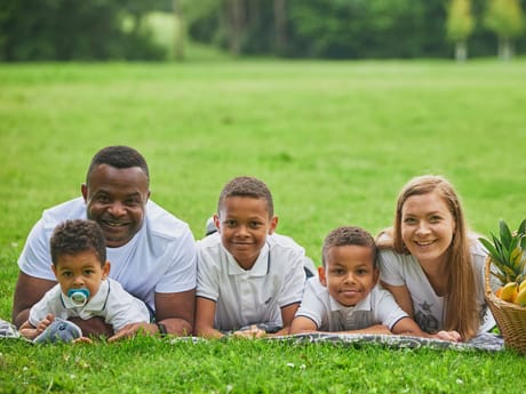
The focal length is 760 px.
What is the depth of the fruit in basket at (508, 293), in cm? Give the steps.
Edges: (496, 292), (517, 292)
True span ≈ 15.3 cm
Span in pixels = 517 - 496 = 21 px
Distance from the camera = focal length · true span / span in pixels = 760 · 15.3 / 21 = 553.7 cm
